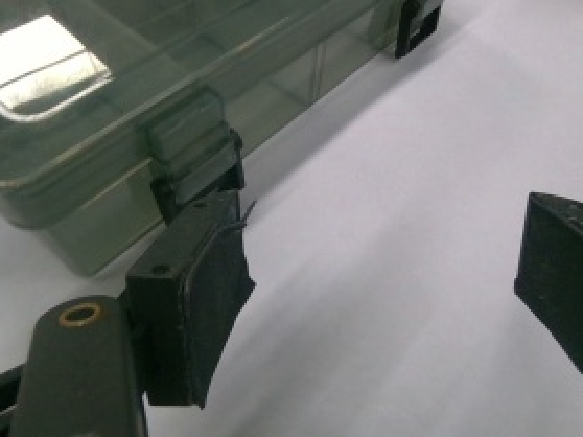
**Compared with point (567, 318), is the box at (103, 82) farther from the camera? (Y/N)**
Y

**How far away does point (145, 168) sit from the point where this was shot, in cm? Round it.**
approximately 11 cm

**Which lies at a shorter distance from the camera: point (535, 61) or point (341, 400)?**
point (341, 400)

**Please tell me whether point (366, 203) or point (444, 49) is farther from the camera.**
point (444, 49)

**Tell me the distance from the camera to point (450, 139). Answer in cm. Round it.**
approximately 17 cm

